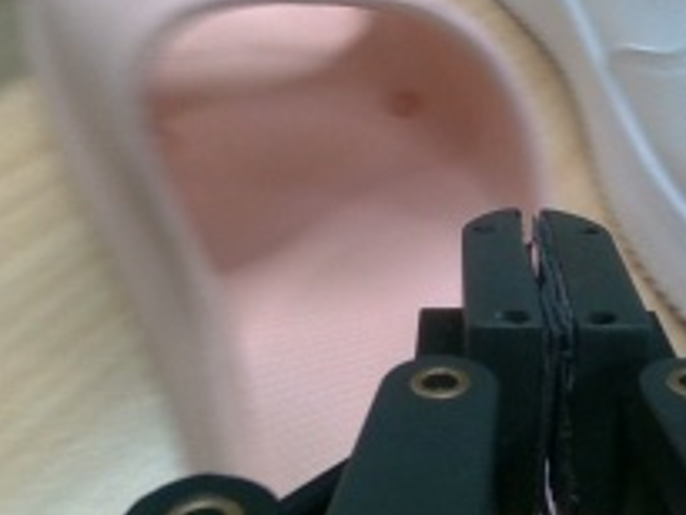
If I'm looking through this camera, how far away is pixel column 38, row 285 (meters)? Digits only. 0.191
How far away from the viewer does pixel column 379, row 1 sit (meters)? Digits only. 0.136
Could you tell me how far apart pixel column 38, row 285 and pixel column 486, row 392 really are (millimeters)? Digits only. 148
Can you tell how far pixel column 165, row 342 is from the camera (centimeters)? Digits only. 16.9
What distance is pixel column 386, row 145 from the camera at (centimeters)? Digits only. 19.8
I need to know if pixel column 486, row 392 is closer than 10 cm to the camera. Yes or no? Yes.
